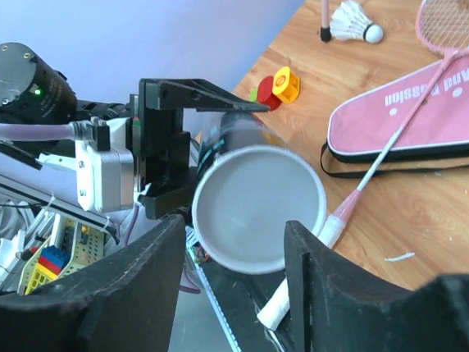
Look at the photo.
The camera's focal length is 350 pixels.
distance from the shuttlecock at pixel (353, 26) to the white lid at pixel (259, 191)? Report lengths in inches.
19.7
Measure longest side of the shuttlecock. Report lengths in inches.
2.9
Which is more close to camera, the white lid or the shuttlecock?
white lid
